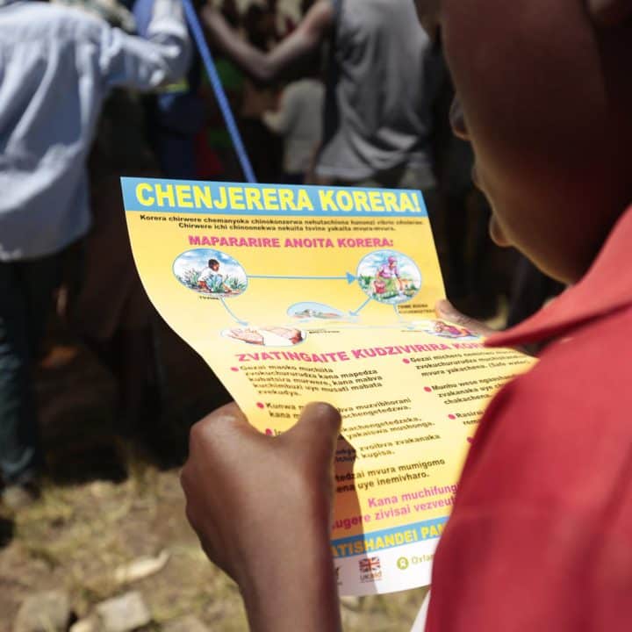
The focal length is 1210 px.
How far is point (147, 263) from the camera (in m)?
0.789
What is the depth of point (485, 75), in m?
0.624
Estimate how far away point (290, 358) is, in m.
0.781
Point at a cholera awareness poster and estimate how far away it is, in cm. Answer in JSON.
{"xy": [329, 343], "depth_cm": 81.4}
